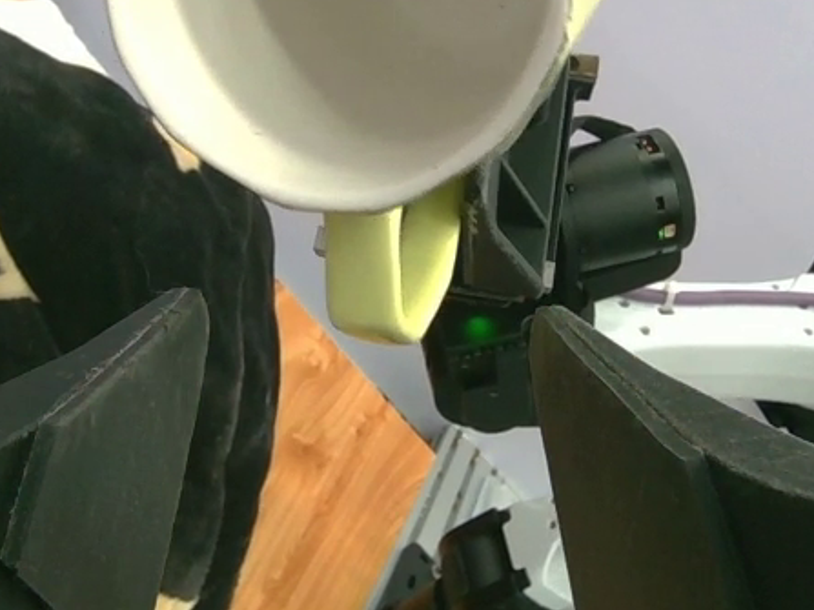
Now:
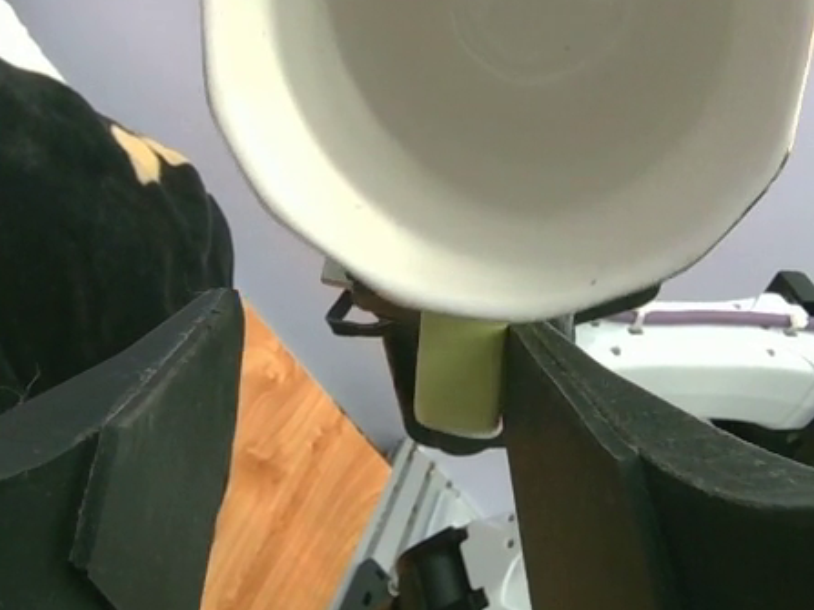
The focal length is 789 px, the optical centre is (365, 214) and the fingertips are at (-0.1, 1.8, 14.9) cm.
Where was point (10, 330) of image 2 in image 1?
[56, 311]
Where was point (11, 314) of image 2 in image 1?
[57, 296]
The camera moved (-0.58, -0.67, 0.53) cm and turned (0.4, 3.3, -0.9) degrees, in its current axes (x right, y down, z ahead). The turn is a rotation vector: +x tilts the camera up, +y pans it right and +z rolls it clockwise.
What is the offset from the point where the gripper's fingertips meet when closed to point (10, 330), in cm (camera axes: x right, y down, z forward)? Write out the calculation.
Match in image 1: (56, 311)
Lens distortion: small, but the parallax is too slight for a reliable depth
Depth ≈ 35.7 cm
Right of the camera = (x − centre x) × depth / focal length = (10 − 365) × 35.7 / 789 = -16.1 cm
Down from the camera = (y − centre y) × depth / focal length = (330 − 214) × 35.7 / 789 = 5.2 cm
From the fingertips = (right, down, depth) − fingertips = (-16.1, 5.2, 35.7) − (-0.1, 1.8, 14.9) = (-16.0, 3.4, 20.8) cm
Is that point where the fingertips would close? no
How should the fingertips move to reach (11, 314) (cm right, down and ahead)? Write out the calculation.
Match in image 1: (57, 296)
Lens distortion: small
With the camera's turn undone = (57, 296) rotated by (-0.4, -3.3, 0.9) degrees = (2, 298)
Shift in y = 298 − 314 = -16 px
Pixels from centre = 298 − 214 = 84 px
Depth = (focal length × move down − pixels from centre × move ahead) / shift = (789 × (-0.67) − 84 × 0.53) / (-16) = (-528.63 − 44.52) / (-16) = -573.15 / (-16) = 35.8 cm
Right of the camera = (x − centre x) × depth / focal length = (11 − 365) × 35.8 / 789 = -16.1 cm
Down from the camera = (y − centre y) × depth / focal length = (314 − 214) × 35.8 / 789 = 4.5 cm
From the fingertips = (right, down, depth) − fingertips = (-16.1, 4.5, 35.8) − (-0.1, 1.8, 14.9) = (-16.0, 2.7, 20.9) cm
Is that point where the fingertips would close? no
